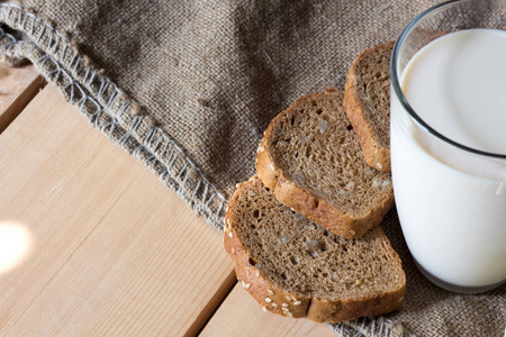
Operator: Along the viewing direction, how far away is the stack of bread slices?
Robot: 44.4 cm
